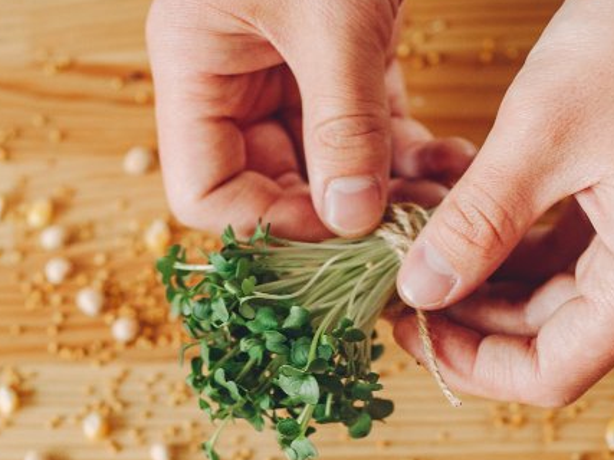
Query: Is it more than 8.3 in from the camera to the bundle of microgreens seen at column 286, row 329? Write 1 for yes and 0 for no.
Result: 1
Query: Range to the knotted twine seen at column 399, row 243? No need to be exact.
Result: 15 in
Query: the point at column 137, row 273 or the point at column 514, row 193 nearer to camera
Result: the point at column 514, row 193
Query: What's the depth to the point at column 501, row 190? No need to be exact.
Result: 14 in
Query: Looking at this photo, what's the depth of the point at column 229, row 362? No need to be exact.
Result: 14 in
Query: Quick check: how far is the bundle of microgreens seen at column 286, row 329 from the point at column 137, row 273? No need to be exact.
Result: 4 in
Query: How distant is the point at column 229, row 362 from the point at column 514, row 193? No need to be exact.
Result: 3 in
